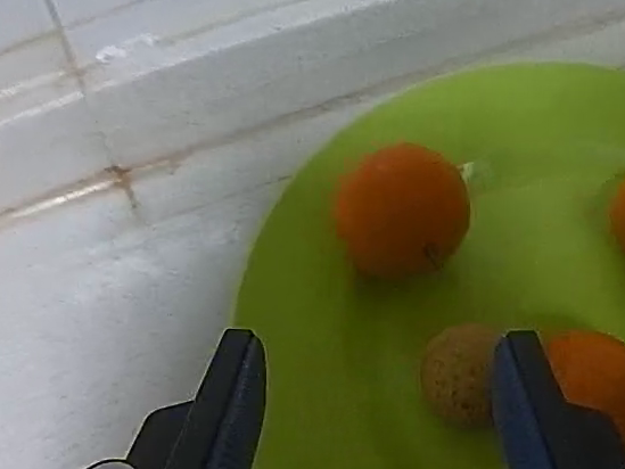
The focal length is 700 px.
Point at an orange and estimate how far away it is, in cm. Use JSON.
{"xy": [402, 203], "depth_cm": 20.2}
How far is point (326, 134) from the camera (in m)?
0.274
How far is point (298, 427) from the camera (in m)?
0.177
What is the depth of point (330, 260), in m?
0.213
